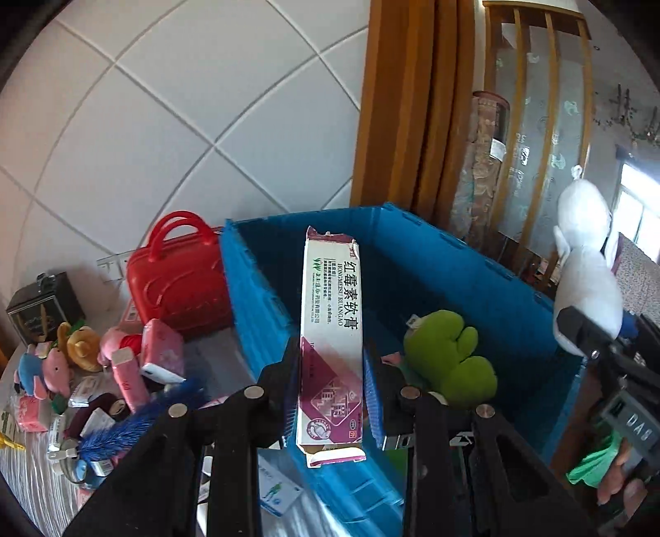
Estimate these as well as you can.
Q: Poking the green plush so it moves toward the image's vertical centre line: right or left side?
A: right
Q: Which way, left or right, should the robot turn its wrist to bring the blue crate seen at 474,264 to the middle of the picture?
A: right
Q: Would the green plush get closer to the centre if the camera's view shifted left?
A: no
